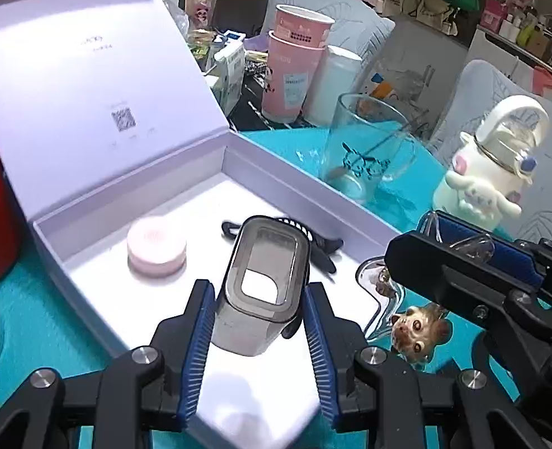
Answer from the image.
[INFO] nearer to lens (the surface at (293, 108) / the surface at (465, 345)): The surface at (465, 345).
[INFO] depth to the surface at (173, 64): 310 millimeters.
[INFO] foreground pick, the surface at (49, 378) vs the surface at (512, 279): The surface at (49, 378).
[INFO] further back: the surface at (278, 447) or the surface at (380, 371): The surface at (278, 447).
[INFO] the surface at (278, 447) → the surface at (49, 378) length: 127 millimeters.
